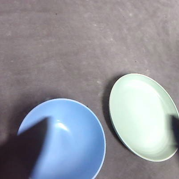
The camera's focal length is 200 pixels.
tool-frame move to the bowl at 63,139 (cm; use signs: + is right and up and forward) = (-8, -16, 18)
